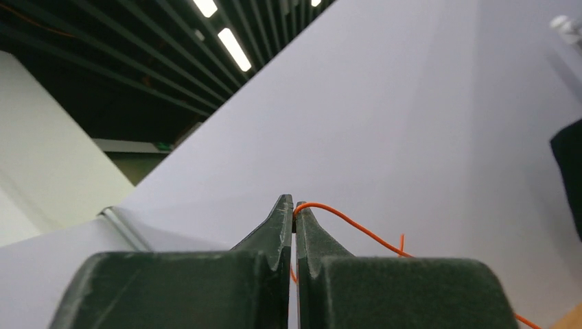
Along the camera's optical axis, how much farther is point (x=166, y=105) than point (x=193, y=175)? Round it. 234 cm
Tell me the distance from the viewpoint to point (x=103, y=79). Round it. 207 cm
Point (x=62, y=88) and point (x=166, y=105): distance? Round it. 122 cm
